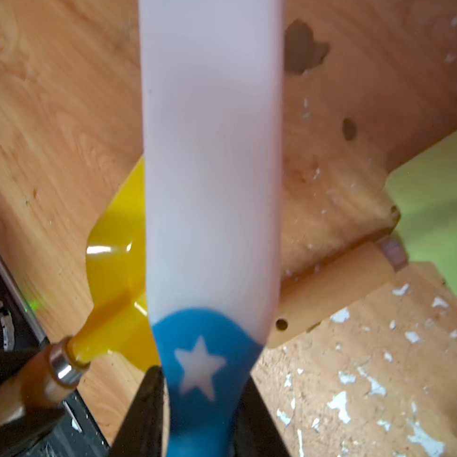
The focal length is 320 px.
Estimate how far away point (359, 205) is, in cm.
18.9
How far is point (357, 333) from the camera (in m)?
0.19
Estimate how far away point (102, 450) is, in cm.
28.8
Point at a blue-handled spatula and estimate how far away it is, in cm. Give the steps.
Pixel: (211, 124)
Opposite edges: (146, 210), (278, 208)
Size in pixels = √((278 - 146)² + (210 - 208)²) = 132 px
True size ≈ 3.1 cm
Distance = focal length · true size / size in pixels = 320 · 3.1 / 132 = 7.5 cm
